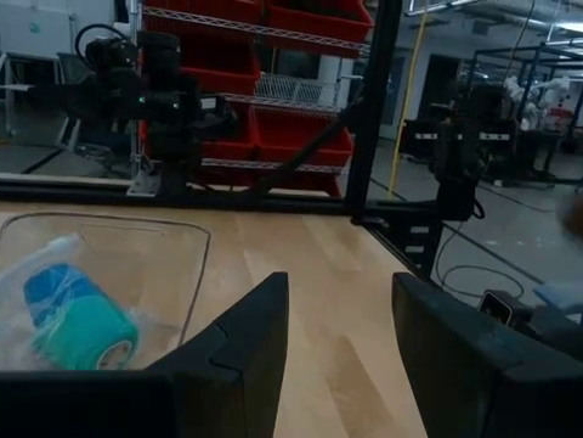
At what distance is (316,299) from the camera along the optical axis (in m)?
0.482

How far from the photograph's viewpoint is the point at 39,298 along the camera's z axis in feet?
1.074

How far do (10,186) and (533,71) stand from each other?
582.8 cm

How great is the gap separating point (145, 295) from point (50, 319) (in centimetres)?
14.2

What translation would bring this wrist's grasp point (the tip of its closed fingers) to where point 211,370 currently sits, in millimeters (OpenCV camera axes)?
(-26, 2, -51)

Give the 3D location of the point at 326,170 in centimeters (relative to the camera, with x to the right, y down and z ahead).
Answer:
(20.2, -27.7, 227.9)

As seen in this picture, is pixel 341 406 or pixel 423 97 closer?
pixel 341 406

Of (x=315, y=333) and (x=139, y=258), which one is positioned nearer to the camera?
(x=315, y=333)

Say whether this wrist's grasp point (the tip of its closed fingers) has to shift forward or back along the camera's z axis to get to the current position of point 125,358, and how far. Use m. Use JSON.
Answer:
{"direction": "forward", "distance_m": 0.218}

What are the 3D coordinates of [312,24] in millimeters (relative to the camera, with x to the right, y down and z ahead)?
(120, -1081, 2193)

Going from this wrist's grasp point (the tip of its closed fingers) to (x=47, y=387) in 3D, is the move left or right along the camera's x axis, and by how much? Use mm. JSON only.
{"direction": "left", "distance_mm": 36}

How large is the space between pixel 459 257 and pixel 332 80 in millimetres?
1631

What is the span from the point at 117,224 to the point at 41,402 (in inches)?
25.75

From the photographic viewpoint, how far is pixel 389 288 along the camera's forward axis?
1.745 feet

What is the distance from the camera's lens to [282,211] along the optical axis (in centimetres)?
79.4

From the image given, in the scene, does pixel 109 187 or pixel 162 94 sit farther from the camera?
pixel 109 187

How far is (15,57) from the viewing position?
4396mm

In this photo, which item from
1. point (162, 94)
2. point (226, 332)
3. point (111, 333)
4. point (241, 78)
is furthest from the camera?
point (241, 78)

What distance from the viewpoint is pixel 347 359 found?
38.0cm

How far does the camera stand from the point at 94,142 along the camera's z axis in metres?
3.050

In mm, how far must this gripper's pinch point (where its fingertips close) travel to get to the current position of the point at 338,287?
419

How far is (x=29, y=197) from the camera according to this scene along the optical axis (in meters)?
0.687

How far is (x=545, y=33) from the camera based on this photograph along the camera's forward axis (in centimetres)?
486.9

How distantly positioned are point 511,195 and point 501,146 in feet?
16.322

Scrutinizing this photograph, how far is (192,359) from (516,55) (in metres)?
6.090

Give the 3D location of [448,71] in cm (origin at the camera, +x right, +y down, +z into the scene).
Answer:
(204.1, -191.3, 502.0)

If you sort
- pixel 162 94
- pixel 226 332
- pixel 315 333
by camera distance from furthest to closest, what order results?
pixel 162 94 → pixel 315 333 → pixel 226 332
